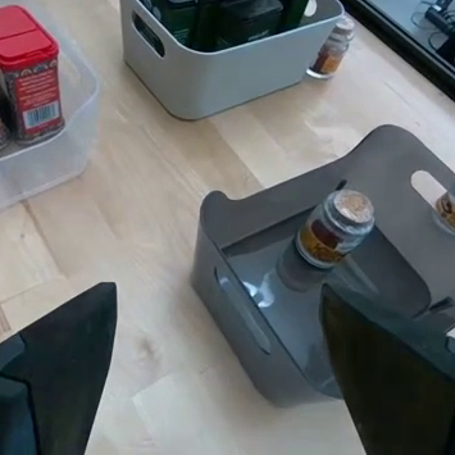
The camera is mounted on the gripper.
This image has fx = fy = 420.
Seen from the wrist camera, if a straight sideways move brings the gripper against the jar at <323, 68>, which side of the jar, right or left, stays untouched?
right
Was the camera aimed too far left to have the jar centred?
yes
If the dark tray at <435, 273> were pushed a little toward the left edge of the frame, would it get farther from the centre?
no
